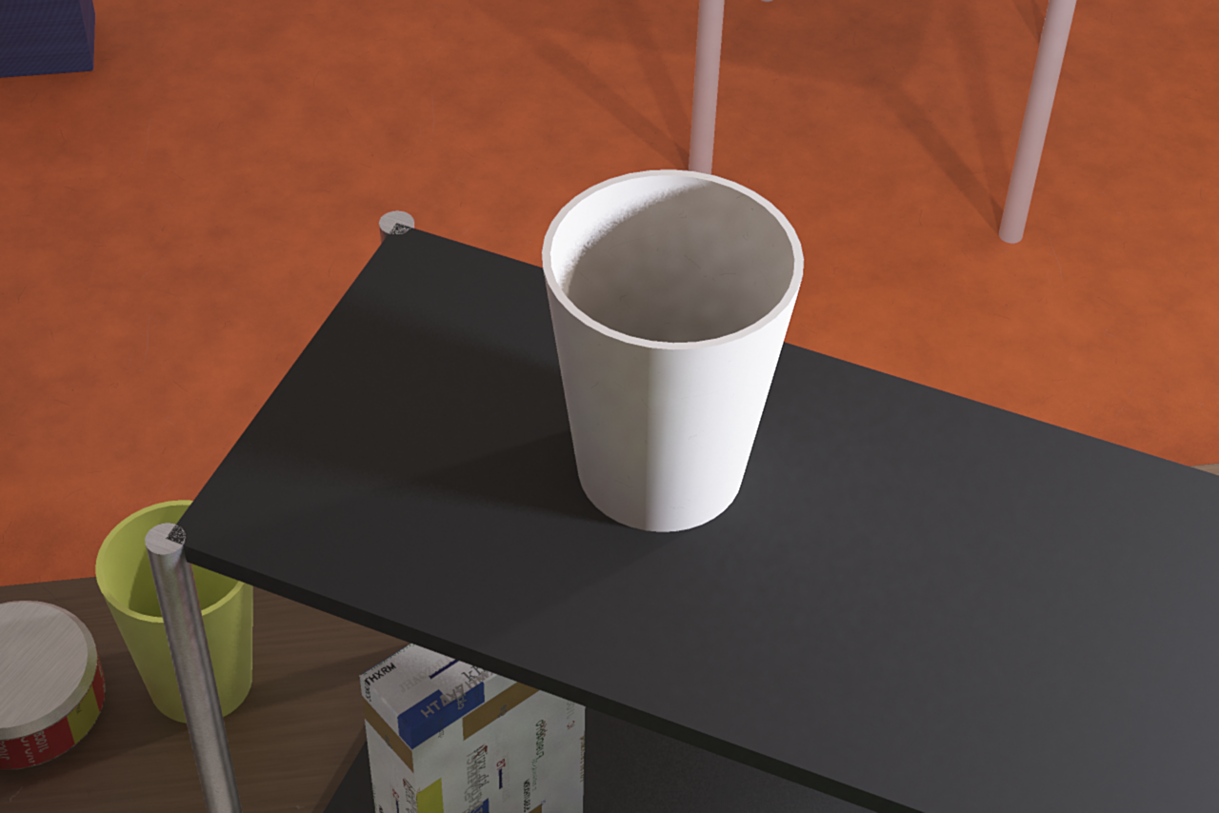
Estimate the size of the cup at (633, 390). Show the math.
Actual size ≈ 12.9 cm
Edges: (598, 509), (698, 172)
Size in pixels = √((698 - 598)² + (509 - 172)²) = 352 px
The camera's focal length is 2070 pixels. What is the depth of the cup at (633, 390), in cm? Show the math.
Distance = focal length · actual size / size in pixels = 2070 · 12.9 / 352 = 75.9 cm
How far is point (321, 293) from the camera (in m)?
2.361
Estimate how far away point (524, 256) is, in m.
2.410
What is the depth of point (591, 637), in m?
0.721
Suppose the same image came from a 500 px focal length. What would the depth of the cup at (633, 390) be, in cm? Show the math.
Distance = focal length · actual size / size in pixels = 500 · 12.9 / 352 = 18.3 cm
